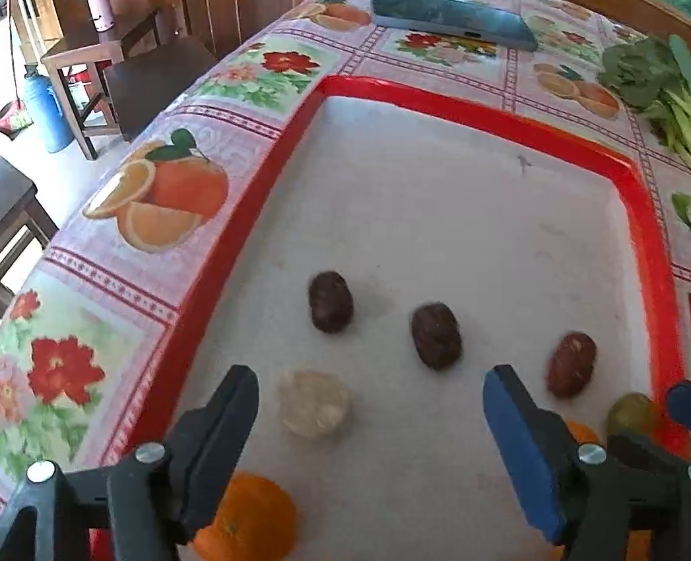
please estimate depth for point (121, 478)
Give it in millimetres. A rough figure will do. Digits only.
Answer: 66
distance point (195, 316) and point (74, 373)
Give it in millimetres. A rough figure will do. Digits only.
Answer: 68
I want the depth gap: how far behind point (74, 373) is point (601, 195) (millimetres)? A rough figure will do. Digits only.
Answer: 67
